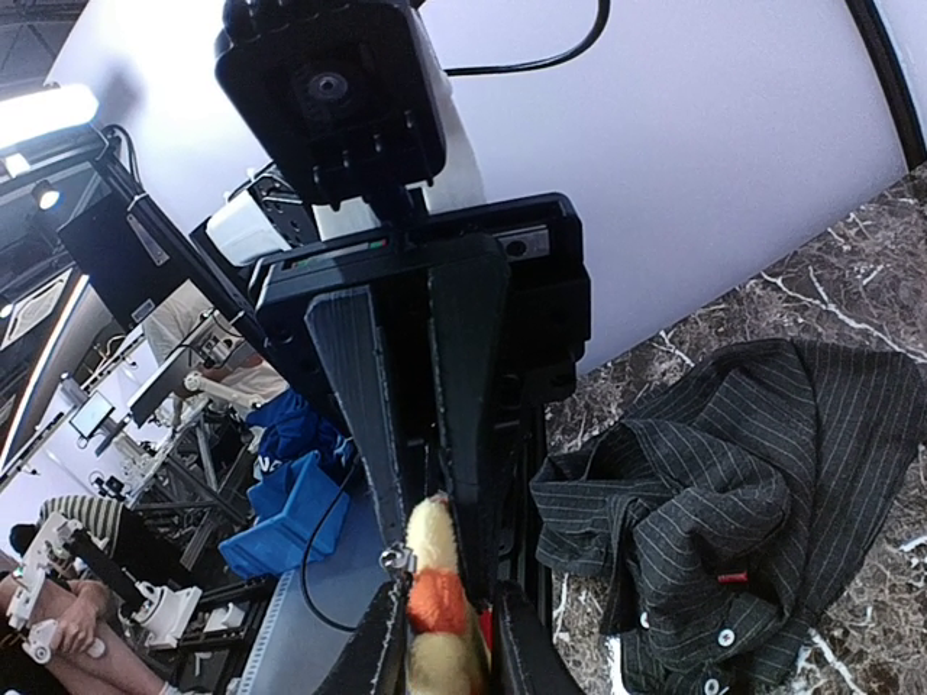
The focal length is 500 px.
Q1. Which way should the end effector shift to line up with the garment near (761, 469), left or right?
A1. right

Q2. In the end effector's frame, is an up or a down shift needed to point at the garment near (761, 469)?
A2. down

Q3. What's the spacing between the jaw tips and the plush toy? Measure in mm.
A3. around 18 mm

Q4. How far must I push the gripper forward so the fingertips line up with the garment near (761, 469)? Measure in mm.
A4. around 180 mm

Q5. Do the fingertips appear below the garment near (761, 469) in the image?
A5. yes

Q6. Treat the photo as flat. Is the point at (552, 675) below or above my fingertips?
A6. below

